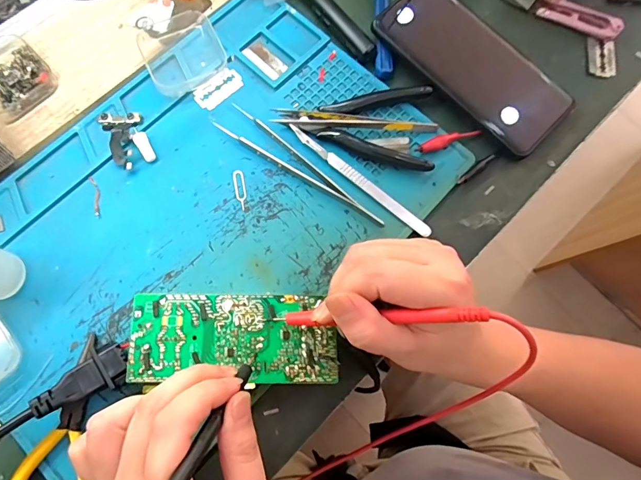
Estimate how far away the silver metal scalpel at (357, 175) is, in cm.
32.0
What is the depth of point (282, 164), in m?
0.32
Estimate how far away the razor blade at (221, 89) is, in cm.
34.3
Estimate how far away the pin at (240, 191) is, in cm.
32.0
